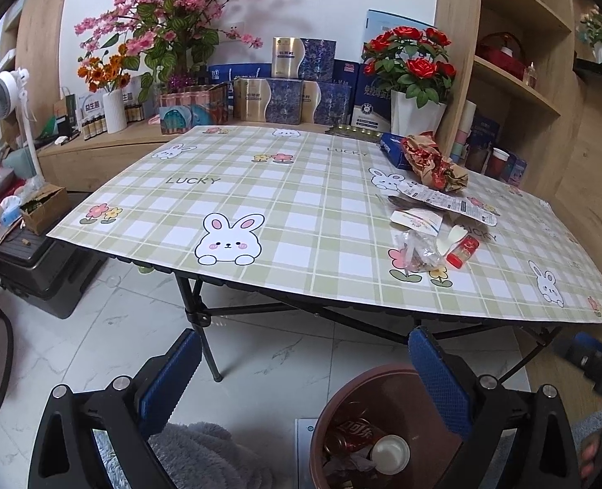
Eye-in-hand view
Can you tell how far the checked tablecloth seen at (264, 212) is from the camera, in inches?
About 12.6 in from the camera.
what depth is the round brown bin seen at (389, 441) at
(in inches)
It's roughly 15.0 in from the lens.
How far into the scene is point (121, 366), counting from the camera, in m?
Close to 0.554 m.
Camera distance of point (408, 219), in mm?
Roughly 318 mm.
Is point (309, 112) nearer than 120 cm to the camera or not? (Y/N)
Y
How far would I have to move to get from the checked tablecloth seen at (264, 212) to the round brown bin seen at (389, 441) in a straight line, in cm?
Straight line: 49.4 cm.
